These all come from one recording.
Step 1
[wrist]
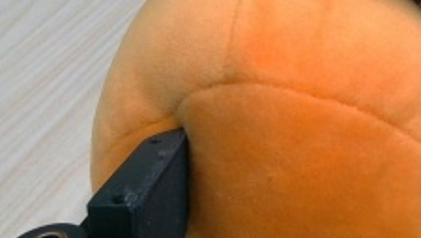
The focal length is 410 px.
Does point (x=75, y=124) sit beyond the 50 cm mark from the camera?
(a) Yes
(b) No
b
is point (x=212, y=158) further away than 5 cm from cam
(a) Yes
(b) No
a
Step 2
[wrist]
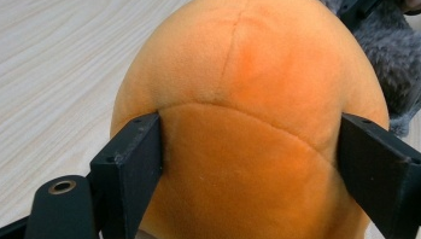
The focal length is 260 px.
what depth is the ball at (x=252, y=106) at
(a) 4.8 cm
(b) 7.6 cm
b
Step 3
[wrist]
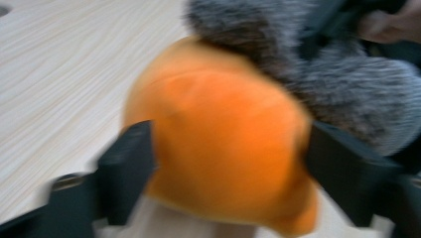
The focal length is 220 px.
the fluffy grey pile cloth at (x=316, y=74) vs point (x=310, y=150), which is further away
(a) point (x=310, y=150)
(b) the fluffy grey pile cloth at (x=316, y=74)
b
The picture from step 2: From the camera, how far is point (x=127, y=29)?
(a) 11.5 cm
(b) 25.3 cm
b
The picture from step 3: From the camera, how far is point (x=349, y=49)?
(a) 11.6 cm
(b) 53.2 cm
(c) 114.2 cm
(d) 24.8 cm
a
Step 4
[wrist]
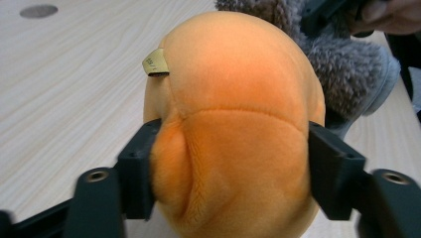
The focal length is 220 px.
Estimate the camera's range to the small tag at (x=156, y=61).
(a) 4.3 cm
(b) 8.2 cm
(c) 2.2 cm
b
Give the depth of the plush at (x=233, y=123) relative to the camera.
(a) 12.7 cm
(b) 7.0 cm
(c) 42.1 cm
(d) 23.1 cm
b
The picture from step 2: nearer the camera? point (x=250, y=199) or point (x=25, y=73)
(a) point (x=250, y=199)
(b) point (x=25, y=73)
a
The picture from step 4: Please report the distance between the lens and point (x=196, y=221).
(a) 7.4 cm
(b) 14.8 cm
a
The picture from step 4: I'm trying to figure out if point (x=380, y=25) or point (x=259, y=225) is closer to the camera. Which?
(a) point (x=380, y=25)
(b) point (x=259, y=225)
b
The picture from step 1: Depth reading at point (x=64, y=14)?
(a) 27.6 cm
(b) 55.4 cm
a
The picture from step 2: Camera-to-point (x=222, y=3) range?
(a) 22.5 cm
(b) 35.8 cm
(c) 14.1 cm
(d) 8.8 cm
d
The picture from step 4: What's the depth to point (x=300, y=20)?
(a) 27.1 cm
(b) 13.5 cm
b
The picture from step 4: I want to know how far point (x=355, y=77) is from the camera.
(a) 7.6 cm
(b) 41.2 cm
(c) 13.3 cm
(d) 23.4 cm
c
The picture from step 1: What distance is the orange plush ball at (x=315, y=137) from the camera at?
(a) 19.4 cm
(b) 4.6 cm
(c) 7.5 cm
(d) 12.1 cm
c
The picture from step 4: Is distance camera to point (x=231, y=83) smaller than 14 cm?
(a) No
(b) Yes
b
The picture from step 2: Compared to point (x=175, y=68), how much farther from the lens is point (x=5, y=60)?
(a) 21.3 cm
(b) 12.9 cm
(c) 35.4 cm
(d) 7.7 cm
b
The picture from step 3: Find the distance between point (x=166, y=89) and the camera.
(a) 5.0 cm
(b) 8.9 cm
b
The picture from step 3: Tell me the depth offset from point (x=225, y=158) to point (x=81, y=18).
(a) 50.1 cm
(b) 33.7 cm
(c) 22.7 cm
c
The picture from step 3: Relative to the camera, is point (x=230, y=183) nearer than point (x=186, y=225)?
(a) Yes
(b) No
a
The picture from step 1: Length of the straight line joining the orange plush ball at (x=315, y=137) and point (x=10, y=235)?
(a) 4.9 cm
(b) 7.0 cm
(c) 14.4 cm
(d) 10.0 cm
c
